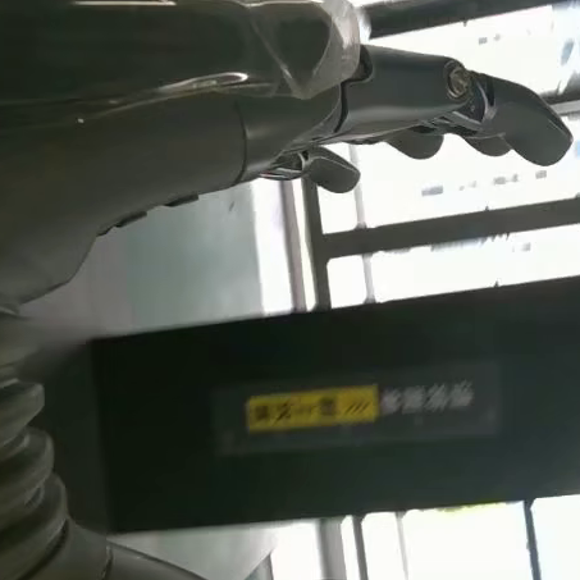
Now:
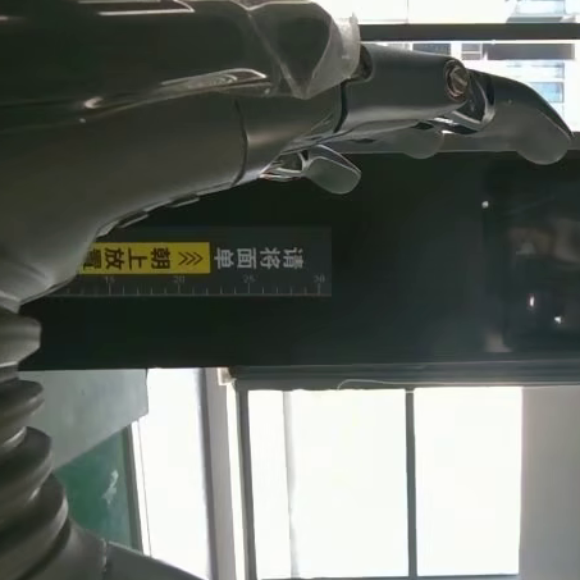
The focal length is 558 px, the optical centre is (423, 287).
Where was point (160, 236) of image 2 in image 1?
[324, 384]
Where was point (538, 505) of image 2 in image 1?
out of view
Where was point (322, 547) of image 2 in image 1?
out of view
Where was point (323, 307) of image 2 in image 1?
[498, 443]
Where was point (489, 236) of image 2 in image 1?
out of view
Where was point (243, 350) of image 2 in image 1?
[418, 495]
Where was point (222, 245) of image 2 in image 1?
[388, 386]
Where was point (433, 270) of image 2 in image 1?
out of view
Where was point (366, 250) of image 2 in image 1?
[538, 377]
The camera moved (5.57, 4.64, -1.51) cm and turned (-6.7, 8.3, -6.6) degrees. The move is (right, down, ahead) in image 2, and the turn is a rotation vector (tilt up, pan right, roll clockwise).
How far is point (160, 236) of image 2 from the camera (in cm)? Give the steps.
In image 1: (324, 384)
Lens distortion: small
Corrected for the turn = (324, 384) rotated by (6.7, -8.3, 6.6) degrees = (233, 303)
Shift in x = 233 - 160 = 73 px
Pixels from centre = 233 - 423 = -190 px
Depth = (focal length × move right - pixels from centre × move ahead) / shift = (558 × 5.57 - (-190) × (-1.51)) / 73 = (3108.06 - 286.9) / 73 = 2821.16 / 73 = 38.6 cm
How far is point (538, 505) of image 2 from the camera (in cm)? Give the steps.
In image 1: out of view, so can't triangulate
Estimated depth ≈ 246.5 cm
